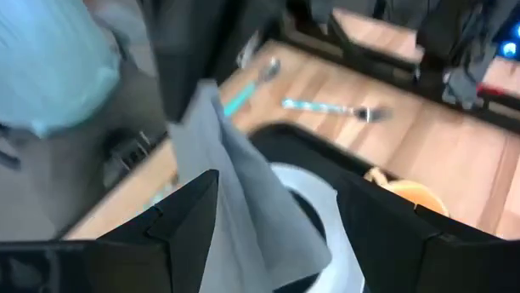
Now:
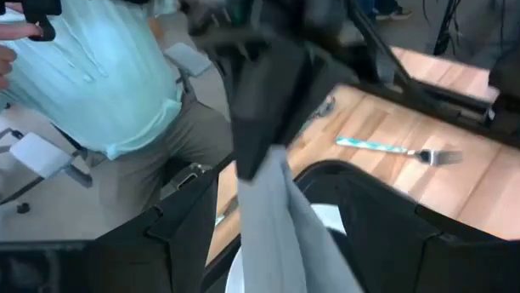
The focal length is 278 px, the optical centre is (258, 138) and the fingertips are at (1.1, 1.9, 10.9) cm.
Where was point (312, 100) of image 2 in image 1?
[242, 34]
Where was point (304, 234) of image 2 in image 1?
[244, 168]
